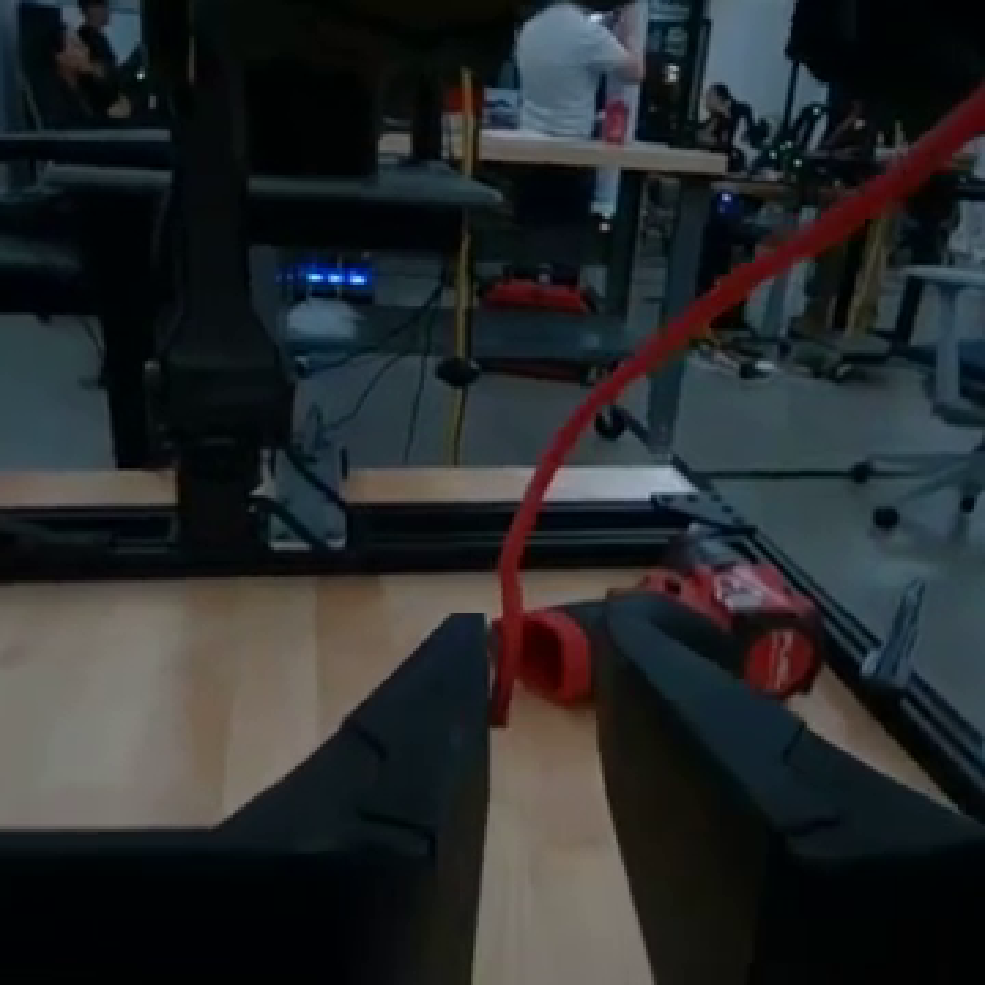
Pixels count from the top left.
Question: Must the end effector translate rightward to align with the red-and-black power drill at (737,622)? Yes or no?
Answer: yes

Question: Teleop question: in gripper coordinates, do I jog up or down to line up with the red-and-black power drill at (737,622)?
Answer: down

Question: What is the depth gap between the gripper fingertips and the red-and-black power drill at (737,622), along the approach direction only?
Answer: about 31.7 centimeters

